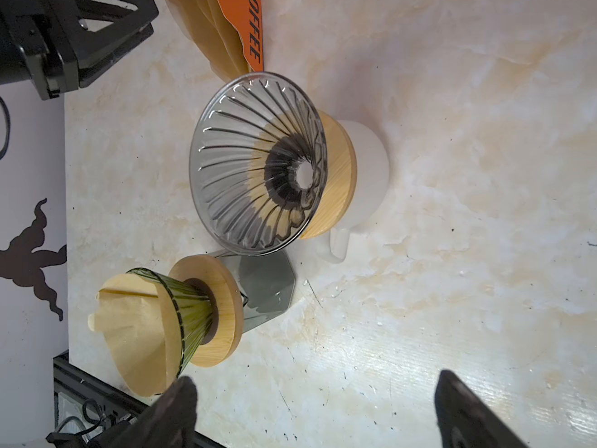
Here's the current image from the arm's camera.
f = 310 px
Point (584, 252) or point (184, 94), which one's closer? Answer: point (584, 252)
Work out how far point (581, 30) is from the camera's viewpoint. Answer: approx. 21.8 centimeters
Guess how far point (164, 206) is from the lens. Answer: approx. 49.2 centimeters
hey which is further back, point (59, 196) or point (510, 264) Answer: point (59, 196)
